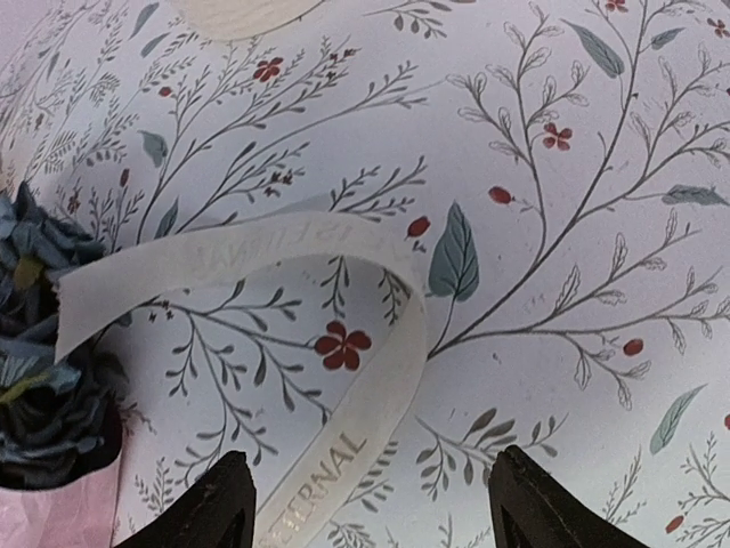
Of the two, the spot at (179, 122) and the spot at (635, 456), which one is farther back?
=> the spot at (179, 122)
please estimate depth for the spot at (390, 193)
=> roughly 136 mm
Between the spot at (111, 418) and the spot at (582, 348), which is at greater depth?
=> the spot at (111, 418)
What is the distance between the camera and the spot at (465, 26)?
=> roughly 138 mm
